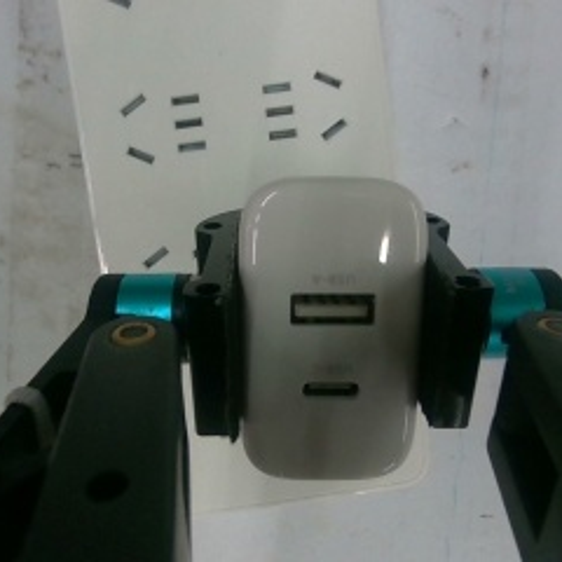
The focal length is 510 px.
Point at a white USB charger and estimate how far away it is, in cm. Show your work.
Pixel: (336, 319)
Opposite edges: (333, 179), (333, 478)
Size in the image = 478 - 179 = 299 px
Real size ≈ 6.0 cm
Distance from the camera = focal length * real size / size in the image = 510 * 6.0 / 299 = 10.2 cm
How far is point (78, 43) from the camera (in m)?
0.14
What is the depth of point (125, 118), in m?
0.14
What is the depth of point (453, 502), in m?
0.18
